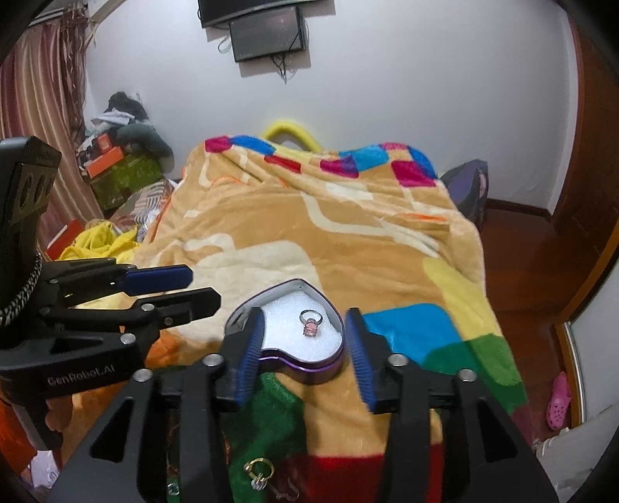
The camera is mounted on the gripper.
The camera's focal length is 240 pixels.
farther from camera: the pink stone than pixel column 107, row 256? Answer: No
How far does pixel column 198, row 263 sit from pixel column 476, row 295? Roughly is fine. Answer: The actual distance between pixel column 476, row 295 and pixel column 198, row 263 is close to 36 centimeters.
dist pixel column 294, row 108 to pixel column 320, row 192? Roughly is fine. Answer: Pixel column 294, row 108 and pixel column 320, row 192 sit about 94 centimeters from each other.
